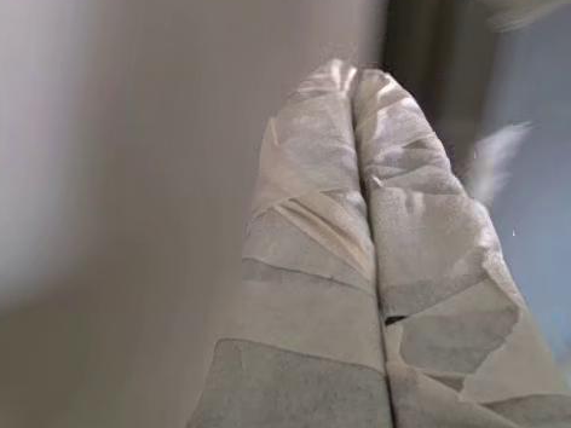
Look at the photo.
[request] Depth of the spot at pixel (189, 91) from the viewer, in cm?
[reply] roughly 48.8 centimeters
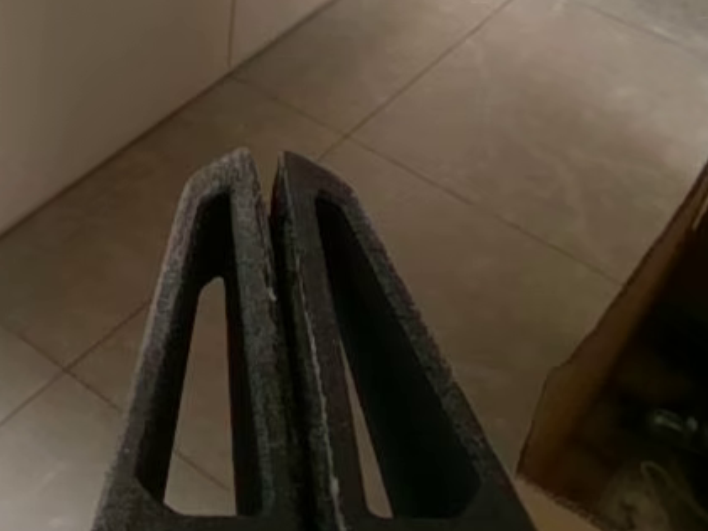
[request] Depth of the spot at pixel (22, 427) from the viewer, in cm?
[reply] roughly 124.1 centimeters
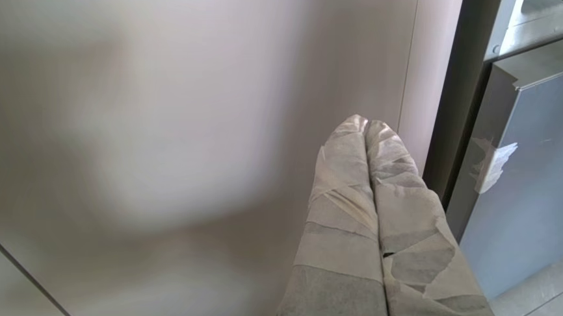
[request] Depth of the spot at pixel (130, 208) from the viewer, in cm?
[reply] roughly 48.1 centimeters
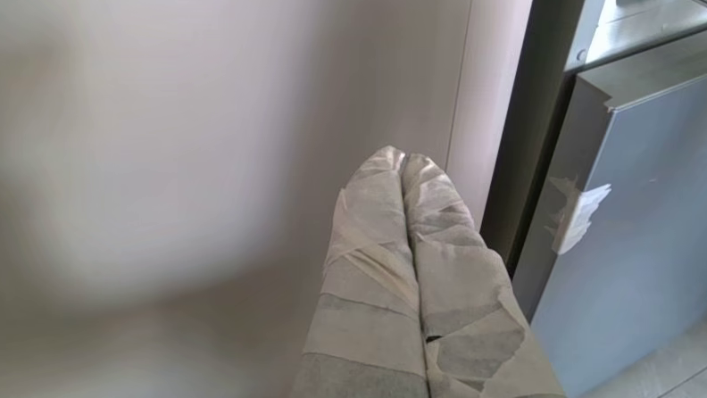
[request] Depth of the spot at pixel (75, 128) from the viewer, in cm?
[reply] roughly 37.4 centimeters
